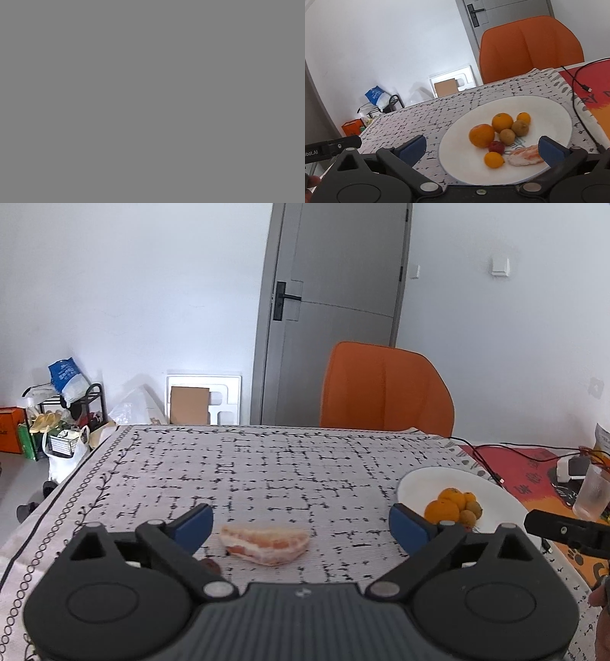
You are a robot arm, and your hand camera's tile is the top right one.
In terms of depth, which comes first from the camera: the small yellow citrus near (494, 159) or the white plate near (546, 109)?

the small yellow citrus

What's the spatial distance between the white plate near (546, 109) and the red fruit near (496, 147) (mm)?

approximately 107 mm

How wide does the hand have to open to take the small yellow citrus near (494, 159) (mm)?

approximately 28 mm

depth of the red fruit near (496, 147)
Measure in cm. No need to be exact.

approximately 24 cm

